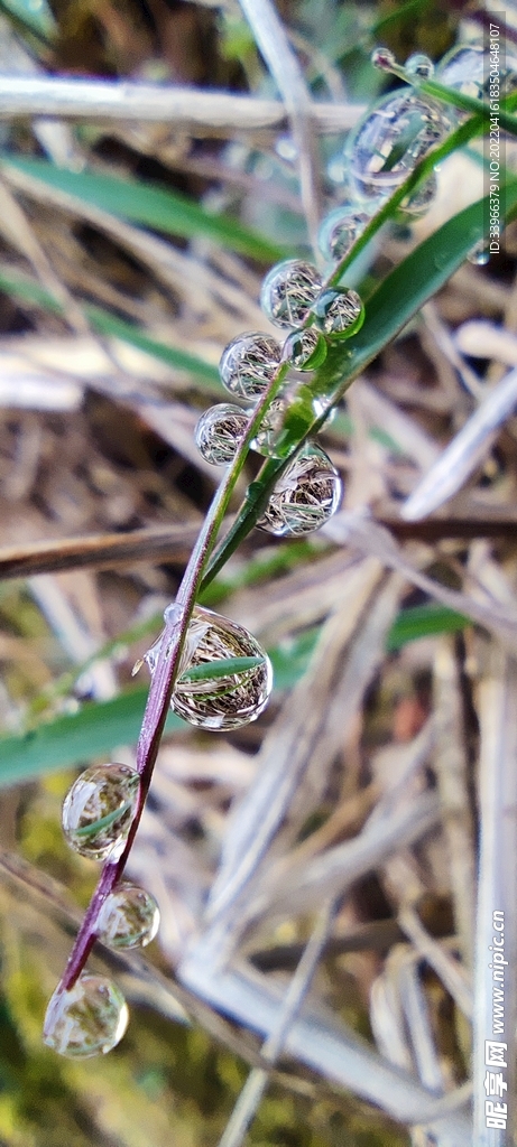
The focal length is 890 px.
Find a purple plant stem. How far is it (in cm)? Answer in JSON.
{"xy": [165, 684], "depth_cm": 2.8}
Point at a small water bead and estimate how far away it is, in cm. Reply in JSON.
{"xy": [228, 687], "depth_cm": 3.0}
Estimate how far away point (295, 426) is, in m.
0.032
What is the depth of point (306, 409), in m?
0.033
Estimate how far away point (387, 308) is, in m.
0.037
